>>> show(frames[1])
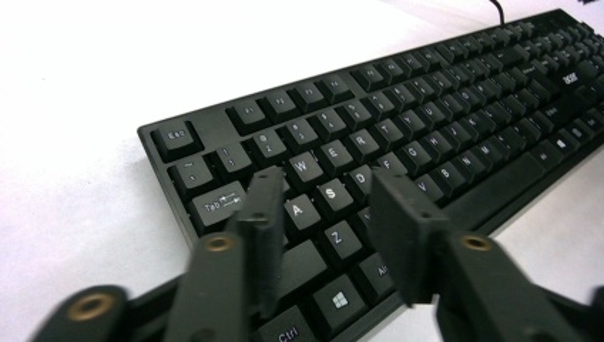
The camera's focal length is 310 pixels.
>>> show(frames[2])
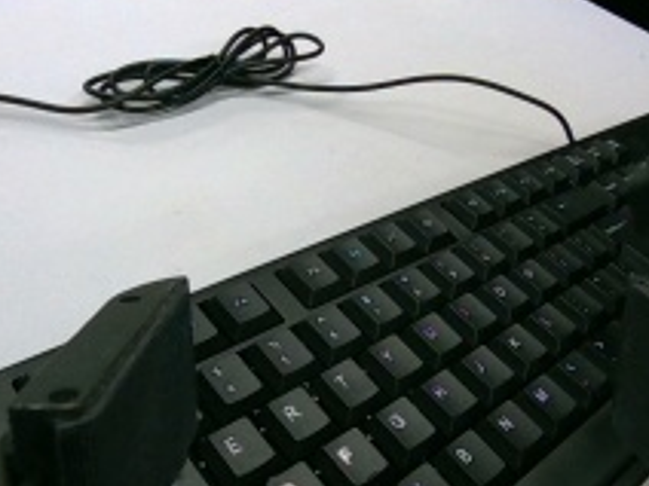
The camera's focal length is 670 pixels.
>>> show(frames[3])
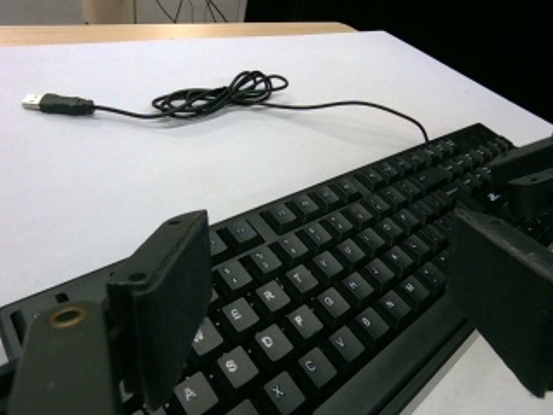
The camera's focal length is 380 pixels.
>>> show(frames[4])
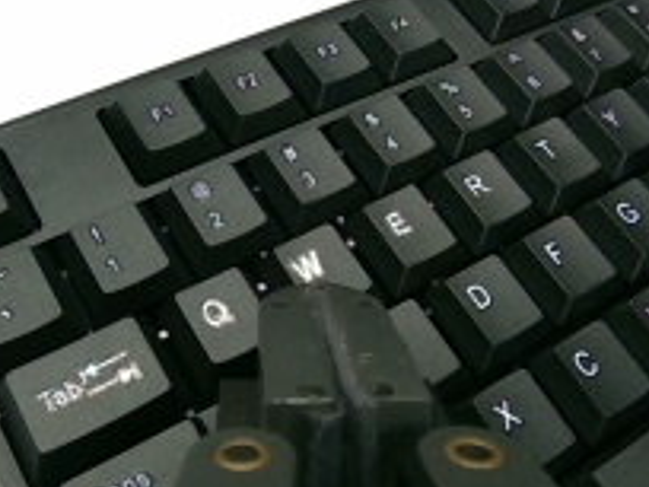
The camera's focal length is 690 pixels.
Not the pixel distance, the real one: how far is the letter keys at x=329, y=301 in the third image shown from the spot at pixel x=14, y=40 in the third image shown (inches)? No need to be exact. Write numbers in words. Sixteen inches
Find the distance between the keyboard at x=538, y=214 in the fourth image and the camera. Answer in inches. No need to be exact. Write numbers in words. Five inches
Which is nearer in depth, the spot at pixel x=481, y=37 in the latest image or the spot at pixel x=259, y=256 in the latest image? The spot at pixel x=259, y=256 in the latest image
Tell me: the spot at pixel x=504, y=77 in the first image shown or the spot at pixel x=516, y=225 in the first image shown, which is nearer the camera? The spot at pixel x=516, y=225 in the first image shown
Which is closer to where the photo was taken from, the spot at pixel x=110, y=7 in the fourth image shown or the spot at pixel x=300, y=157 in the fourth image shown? The spot at pixel x=300, y=157 in the fourth image shown
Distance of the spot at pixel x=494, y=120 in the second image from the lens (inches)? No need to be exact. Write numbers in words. Fifteen inches
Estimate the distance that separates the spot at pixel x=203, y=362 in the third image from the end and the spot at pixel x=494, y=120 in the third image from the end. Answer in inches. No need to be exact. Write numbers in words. Ten inches
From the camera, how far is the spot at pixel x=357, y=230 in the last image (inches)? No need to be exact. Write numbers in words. Five inches
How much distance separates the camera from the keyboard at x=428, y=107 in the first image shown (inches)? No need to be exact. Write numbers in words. Seven inches
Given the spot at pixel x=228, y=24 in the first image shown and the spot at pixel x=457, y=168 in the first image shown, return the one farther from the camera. The spot at pixel x=228, y=24 in the first image shown
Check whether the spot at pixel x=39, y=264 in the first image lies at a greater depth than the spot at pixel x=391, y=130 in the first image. No
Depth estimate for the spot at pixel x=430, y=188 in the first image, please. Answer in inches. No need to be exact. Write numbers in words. Six inches
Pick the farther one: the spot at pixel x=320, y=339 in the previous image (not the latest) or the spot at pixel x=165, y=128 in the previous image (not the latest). The spot at pixel x=165, y=128 in the previous image (not the latest)
